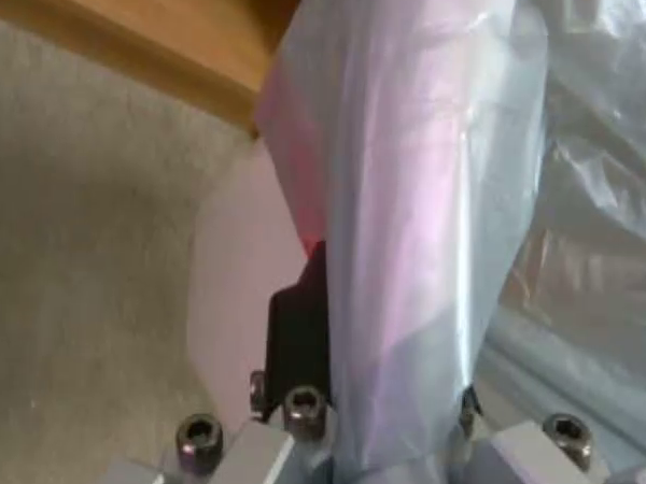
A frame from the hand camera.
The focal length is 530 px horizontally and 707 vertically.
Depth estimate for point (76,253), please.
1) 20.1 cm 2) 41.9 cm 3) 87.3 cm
2) 41.9 cm

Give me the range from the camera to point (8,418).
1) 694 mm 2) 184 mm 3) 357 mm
3) 357 mm

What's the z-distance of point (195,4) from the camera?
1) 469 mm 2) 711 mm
1) 469 mm

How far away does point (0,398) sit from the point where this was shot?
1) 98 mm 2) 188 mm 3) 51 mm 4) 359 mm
4) 359 mm

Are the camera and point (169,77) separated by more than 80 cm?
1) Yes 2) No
2) No

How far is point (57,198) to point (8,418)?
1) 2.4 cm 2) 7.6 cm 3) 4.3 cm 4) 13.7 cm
4) 13.7 cm

